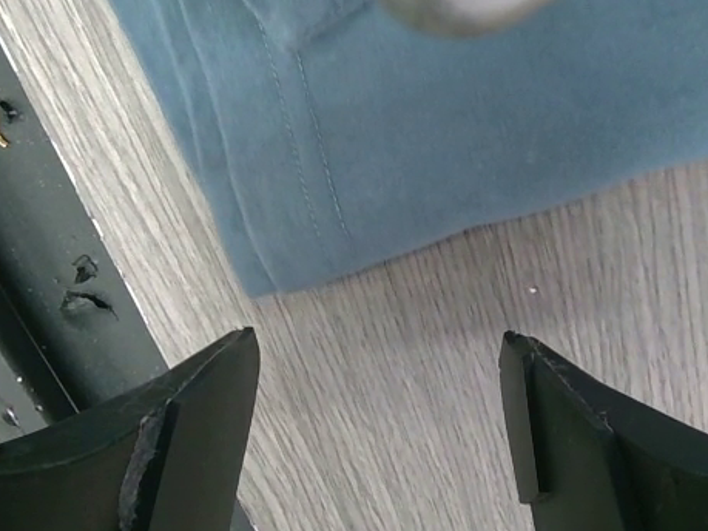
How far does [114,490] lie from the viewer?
75 mm

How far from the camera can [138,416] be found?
9.2 cm

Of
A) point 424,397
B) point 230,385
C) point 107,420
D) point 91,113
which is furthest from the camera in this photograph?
point 424,397

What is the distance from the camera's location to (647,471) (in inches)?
2.65

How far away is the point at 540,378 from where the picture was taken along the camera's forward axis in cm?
11.6

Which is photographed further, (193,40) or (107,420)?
(193,40)

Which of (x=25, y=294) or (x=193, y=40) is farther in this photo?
(x=25, y=294)

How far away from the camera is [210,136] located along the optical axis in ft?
0.50

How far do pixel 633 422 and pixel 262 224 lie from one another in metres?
0.10

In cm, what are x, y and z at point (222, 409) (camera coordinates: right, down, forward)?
(-2.6, 2.8, 12.0)

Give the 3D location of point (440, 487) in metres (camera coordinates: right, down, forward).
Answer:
(0.028, 0.073, 0.195)

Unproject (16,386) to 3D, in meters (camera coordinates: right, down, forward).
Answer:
(-0.100, 0.036, 0.184)

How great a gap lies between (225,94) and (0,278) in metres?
0.10

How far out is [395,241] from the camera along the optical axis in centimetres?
16.1

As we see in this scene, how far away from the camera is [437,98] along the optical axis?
14.3 cm

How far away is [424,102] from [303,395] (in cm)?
9.3

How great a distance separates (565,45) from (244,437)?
11.6cm

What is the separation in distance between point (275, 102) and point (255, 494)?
126 mm

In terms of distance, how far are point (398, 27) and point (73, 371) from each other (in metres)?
0.15

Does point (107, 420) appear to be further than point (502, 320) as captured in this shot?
No

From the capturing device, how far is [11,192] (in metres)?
0.18

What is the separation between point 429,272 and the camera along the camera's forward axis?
0.542 ft

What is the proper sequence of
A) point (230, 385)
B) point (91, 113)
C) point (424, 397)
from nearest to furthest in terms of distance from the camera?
point (230, 385), point (91, 113), point (424, 397)
